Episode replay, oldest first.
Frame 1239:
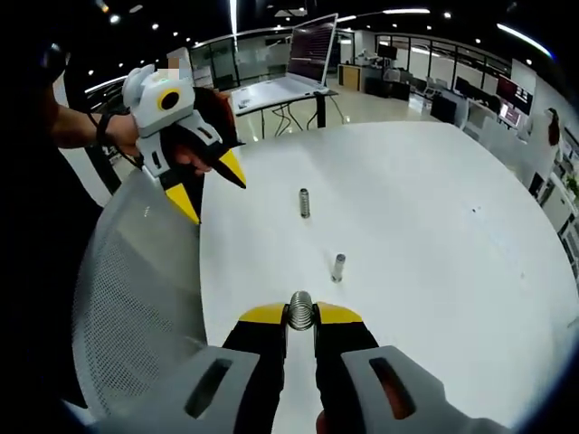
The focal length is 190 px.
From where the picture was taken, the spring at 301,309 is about 11.5 cm away.
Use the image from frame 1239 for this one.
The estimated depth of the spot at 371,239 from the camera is 29.7 cm.
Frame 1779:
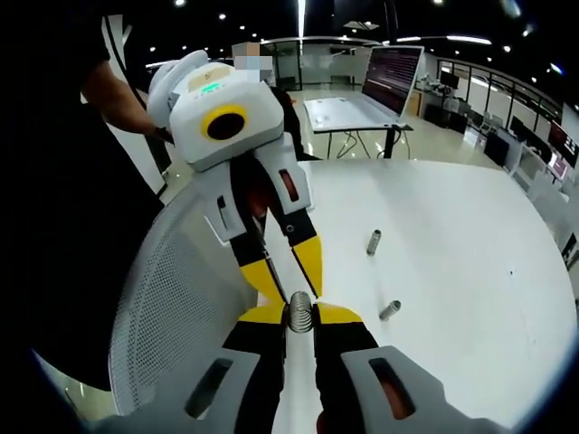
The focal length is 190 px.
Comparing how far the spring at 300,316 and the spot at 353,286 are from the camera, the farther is the spot at 353,286.
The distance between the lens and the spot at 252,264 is 13.5 cm.
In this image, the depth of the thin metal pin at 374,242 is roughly 30.6 cm.
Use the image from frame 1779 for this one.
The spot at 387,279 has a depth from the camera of 29.1 cm.
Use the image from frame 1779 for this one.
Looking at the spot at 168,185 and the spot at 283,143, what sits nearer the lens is the spot at 283,143.
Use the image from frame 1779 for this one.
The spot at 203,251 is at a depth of 27.8 cm.
